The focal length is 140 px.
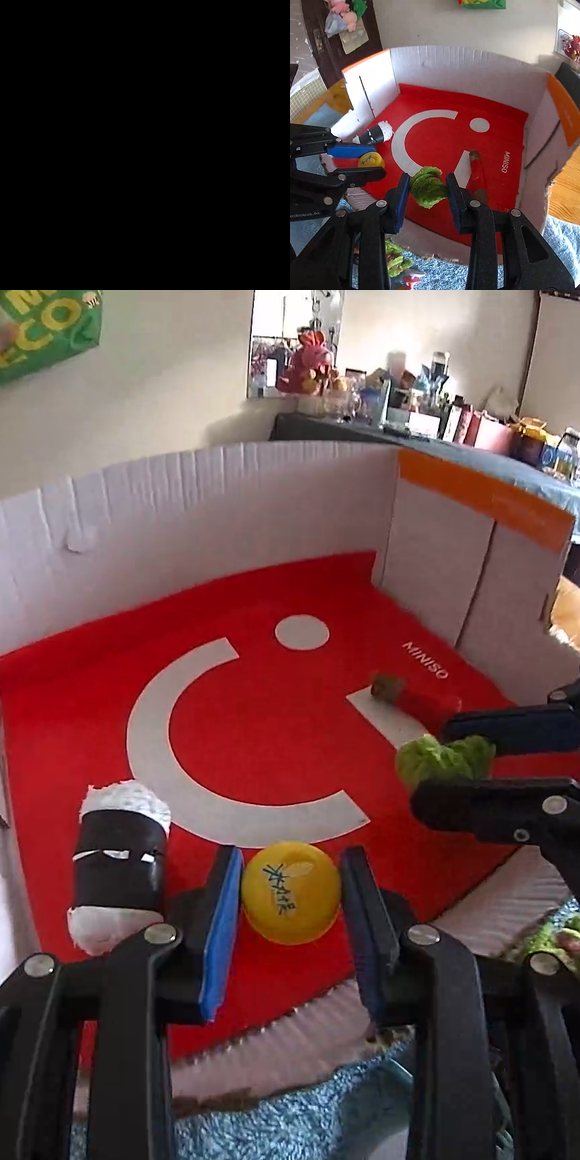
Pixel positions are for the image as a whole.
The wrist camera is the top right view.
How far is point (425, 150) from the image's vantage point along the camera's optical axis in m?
0.189

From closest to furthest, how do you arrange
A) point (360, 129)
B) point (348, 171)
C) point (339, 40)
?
point (348, 171) < point (360, 129) < point (339, 40)

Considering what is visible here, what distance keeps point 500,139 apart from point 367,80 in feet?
0.773

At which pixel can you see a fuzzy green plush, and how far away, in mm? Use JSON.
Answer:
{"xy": [427, 189], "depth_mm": 109}

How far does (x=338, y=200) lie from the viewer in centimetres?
8.3

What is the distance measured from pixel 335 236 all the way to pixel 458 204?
0.074 meters

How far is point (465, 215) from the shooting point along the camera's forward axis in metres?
0.074

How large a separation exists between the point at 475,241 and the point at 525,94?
0.205 metres

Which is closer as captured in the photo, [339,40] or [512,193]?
[512,193]

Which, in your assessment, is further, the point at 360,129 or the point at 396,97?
the point at 396,97

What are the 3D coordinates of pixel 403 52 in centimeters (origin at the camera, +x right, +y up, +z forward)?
(-5.7, 17.0, 20.8)

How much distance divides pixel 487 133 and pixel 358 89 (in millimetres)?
218

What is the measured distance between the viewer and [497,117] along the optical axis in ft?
0.710

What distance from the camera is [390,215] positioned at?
7.2cm

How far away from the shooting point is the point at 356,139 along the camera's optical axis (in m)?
0.178

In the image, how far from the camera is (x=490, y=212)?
0.070 m

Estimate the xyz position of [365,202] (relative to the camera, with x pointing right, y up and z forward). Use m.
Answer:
(-0.071, -0.060, 0.121)

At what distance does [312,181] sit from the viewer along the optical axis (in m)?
0.074
